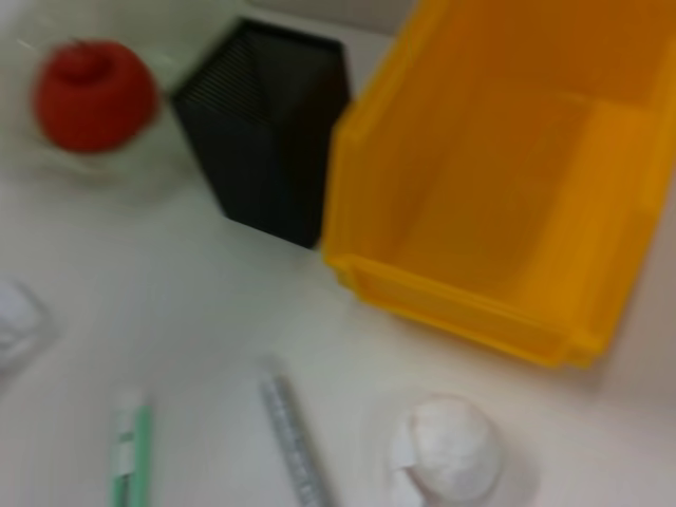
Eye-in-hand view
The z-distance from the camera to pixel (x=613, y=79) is 42 centimeters.
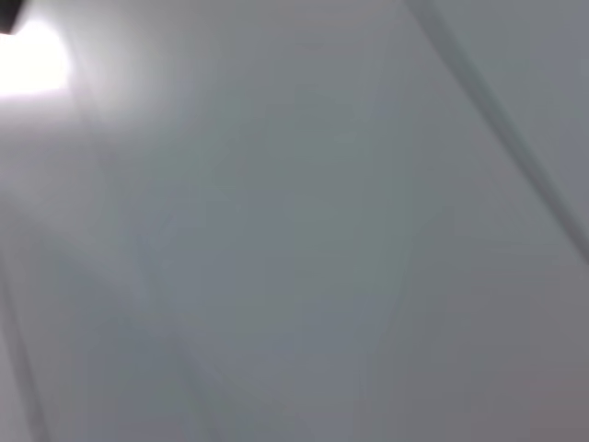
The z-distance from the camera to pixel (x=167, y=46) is 64 centimeters.
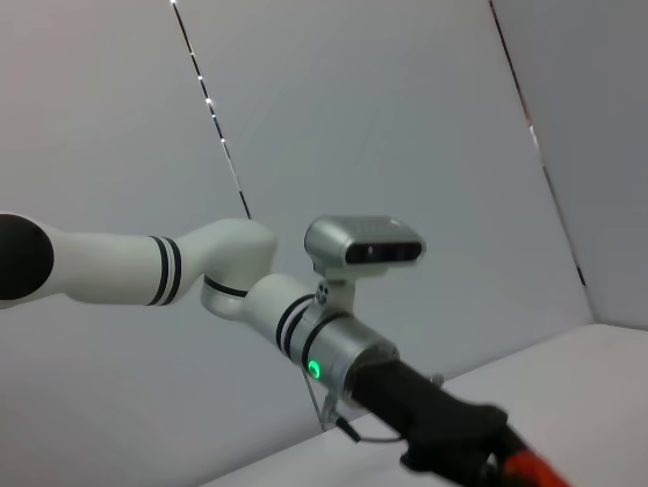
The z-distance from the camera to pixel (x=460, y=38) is 95 centimeters.
